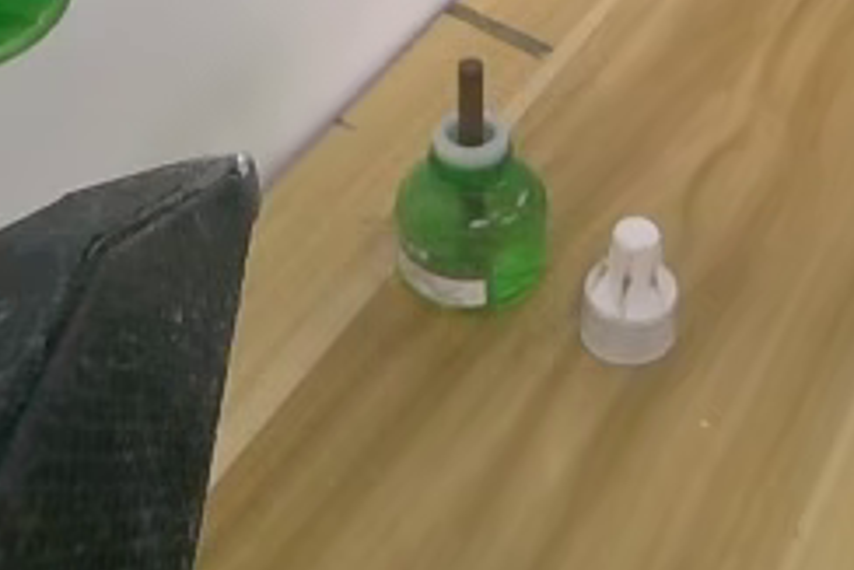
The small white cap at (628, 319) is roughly 2.6 centimeters across.
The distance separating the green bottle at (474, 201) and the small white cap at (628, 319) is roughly 5.4 centimeters.
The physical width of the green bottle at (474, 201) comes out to 4.0 centimeters.
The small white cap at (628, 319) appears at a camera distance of 39.0 centimeters.
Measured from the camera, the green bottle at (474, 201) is 39.2 centimeters away.
